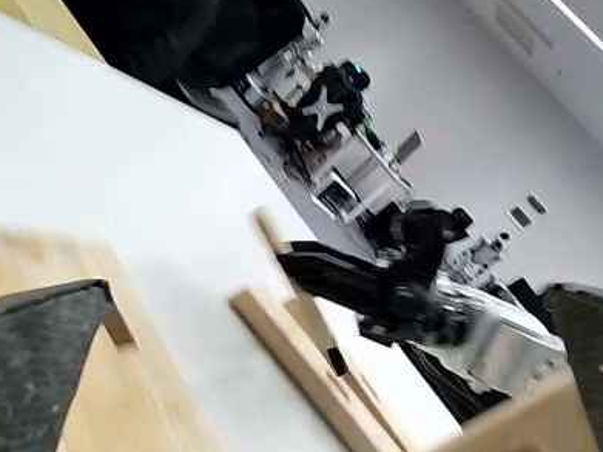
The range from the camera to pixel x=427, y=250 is 312 mm.
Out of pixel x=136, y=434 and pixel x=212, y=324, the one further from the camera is pixel x=212, y=324.
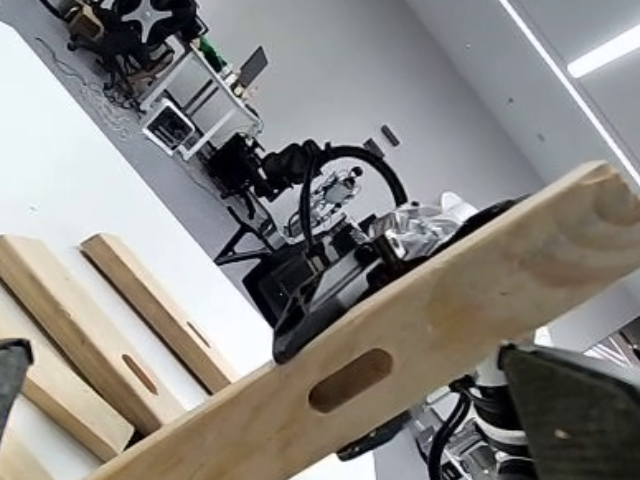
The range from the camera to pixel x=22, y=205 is 346 mm.
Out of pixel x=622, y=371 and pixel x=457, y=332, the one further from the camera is pixel x=457, y=332.
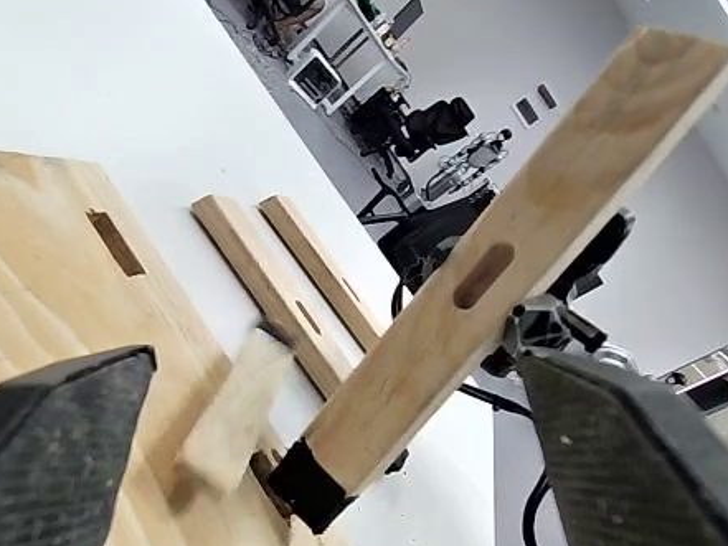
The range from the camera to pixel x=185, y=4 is 614 mm.
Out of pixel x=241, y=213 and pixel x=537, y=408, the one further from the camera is pixel x=241, y=213.
